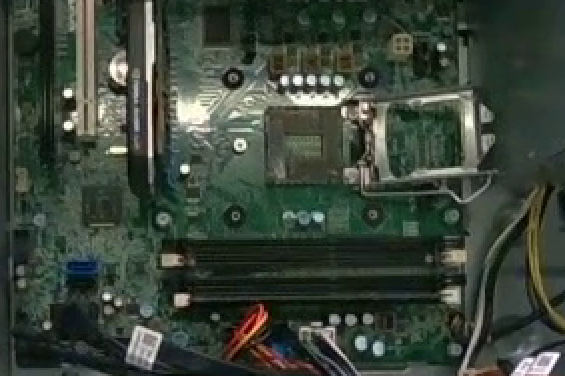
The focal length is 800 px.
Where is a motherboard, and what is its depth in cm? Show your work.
Pixel: (232, 117)
Opposite edges: (13, 135), (466, 151)
Apparent size = sqrt((466 - 13)^2 + (151 - 135)^2) = 453 px
Physical size ≈ 24.4 cm
Distance from the camera = focal length * physical size / apparent size = 800 * 24.4 / 453 = 43.1 cm
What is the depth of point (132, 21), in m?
0.362
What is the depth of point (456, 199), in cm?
41.2
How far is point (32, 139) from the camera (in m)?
0.427
